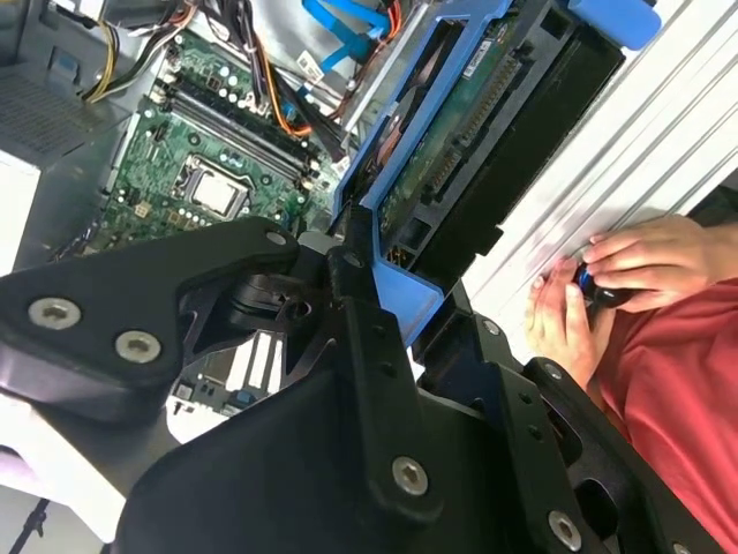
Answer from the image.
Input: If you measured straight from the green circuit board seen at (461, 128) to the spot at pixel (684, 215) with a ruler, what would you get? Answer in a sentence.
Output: The segment joining the green circuit board seen at (461, 128) and the spot at pixel (684, 215) has a length of 51.3 cm.
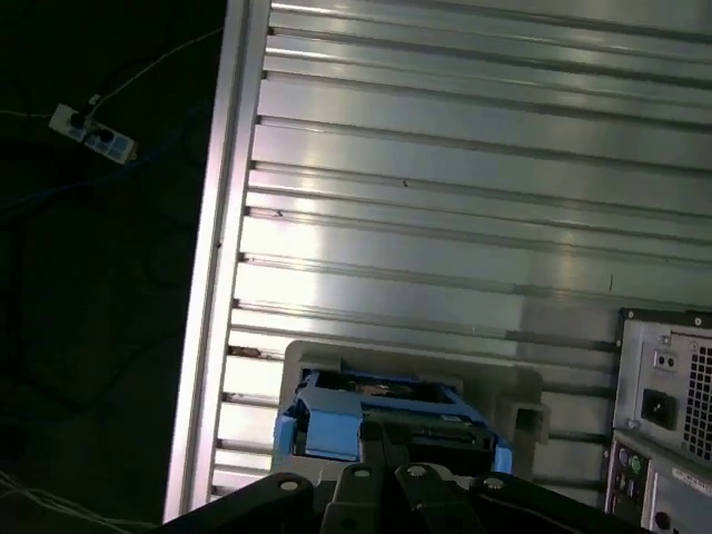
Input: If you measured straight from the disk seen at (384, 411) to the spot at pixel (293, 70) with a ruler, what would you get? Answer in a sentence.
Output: The segment joining the disk seen at (384, 411) and the spot at pixel (293, 70) has a length of 29.5 cm.
